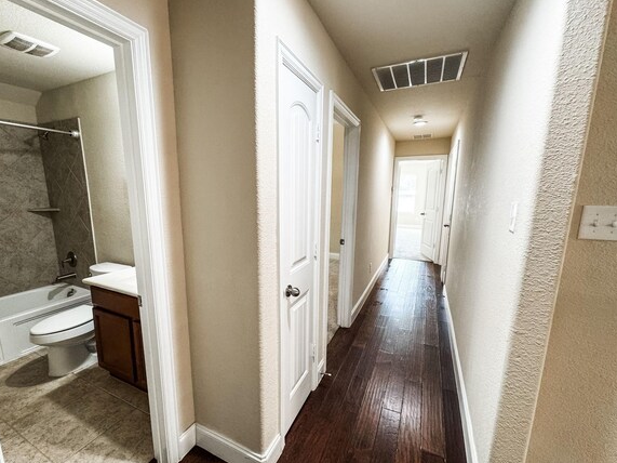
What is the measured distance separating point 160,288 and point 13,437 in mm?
1405

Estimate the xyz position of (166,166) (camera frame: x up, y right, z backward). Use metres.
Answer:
(0.29, -0.64, -1.21)

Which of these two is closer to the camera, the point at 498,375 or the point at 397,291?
the point at 498,375

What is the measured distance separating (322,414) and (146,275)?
1.40 metres

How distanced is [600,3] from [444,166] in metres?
4.67

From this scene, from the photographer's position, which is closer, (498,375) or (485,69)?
(498,375)

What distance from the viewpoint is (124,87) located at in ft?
3.52

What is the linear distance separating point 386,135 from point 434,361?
3112 mm

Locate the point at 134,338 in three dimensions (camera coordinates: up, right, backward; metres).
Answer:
(-0.68, -1.11, -1.65)

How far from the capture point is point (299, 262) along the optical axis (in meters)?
1.62

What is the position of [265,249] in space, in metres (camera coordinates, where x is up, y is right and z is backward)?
(-0.08, -0.19, -1.17)

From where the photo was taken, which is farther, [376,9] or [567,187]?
[376,9]

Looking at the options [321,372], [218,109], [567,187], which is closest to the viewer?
[567,187]

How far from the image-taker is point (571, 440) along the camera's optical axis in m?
1.14

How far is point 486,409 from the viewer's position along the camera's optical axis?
1.30m

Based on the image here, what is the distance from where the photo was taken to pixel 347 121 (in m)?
2.35

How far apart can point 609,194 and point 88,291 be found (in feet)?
12.7

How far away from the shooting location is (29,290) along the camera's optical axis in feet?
8.71

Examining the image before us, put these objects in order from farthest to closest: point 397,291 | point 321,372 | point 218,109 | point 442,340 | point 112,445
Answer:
point 397,291, point 442,340, point 321,372, point 112,445, point 218,109

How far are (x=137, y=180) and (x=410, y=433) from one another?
2.01 meters

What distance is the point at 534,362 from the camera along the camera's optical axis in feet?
3.51

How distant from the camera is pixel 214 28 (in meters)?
1.10

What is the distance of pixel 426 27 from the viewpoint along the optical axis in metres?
1.77
